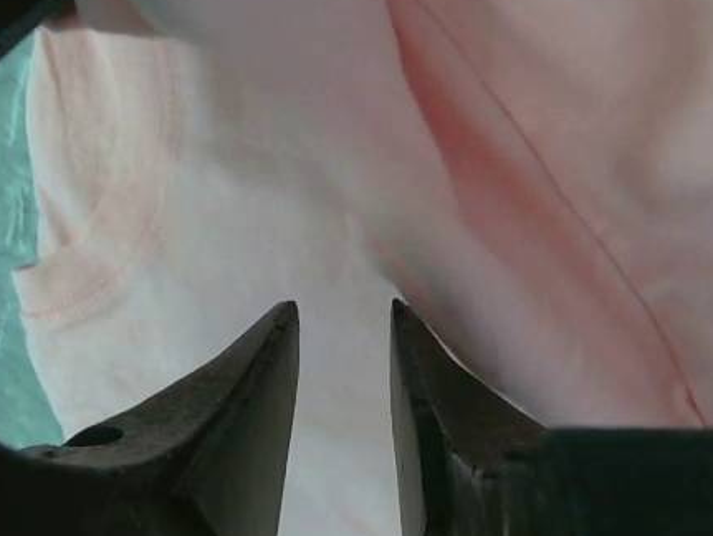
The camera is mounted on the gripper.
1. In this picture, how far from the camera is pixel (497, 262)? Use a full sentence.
Along the camera's viewing axis, pixel (497, 262) is 0.139 m out.
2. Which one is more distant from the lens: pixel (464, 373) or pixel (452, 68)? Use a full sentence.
Of pixel (464, 373) and pixel (452, 68), the more distant from the viewpoint is pixel (452, 68).
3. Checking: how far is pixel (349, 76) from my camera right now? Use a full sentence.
The range from the camera to pixel (349, 76) is 0.137 m.
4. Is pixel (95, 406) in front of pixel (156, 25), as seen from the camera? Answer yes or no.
No.
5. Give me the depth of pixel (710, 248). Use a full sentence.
The depth of pixel (710, 248) is 0.117 m.
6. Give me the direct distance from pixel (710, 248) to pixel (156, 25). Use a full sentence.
The real-world distance between pixel (710, 248) and pixel (156, 25) is approximately 0.124 m.
